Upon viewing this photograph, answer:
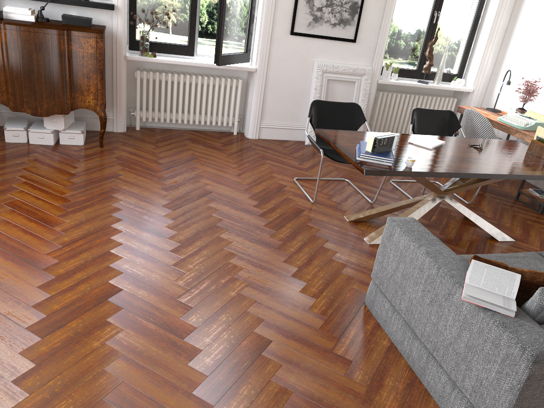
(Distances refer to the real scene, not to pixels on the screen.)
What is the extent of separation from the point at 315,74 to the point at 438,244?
12.9 feet

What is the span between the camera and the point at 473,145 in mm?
4363

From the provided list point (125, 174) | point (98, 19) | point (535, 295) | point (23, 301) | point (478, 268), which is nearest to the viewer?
point (535, 295)

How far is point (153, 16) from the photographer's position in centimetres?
553

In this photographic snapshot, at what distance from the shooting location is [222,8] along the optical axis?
5.15m

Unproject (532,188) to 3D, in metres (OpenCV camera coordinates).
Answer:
(3.28, -0.33, 5.94)

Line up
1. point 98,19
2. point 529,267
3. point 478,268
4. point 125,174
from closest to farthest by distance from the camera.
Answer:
point 478,268 → point 529,267 → point 125,174 → point 98,19

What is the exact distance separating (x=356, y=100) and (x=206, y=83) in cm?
199

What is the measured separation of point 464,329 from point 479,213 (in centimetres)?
300

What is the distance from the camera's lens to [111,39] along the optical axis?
5.26 meters

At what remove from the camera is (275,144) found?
6128 mm

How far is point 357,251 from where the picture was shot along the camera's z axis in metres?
3.80

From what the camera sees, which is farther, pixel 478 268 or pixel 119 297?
pixel 119 297

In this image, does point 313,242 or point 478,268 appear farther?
point 313,242

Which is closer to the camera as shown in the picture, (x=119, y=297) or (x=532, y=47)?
(x=119, y=297)

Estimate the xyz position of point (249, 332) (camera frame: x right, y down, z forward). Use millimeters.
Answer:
(-131, 687, 2730)

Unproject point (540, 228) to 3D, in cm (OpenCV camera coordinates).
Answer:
(273, 14, 478)

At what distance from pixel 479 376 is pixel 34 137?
185 inches

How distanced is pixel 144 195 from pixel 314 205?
158cm

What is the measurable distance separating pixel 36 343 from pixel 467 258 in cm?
262

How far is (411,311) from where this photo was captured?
2.65 meters

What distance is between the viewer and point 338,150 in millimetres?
3716

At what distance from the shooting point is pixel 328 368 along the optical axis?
2552 millimetres
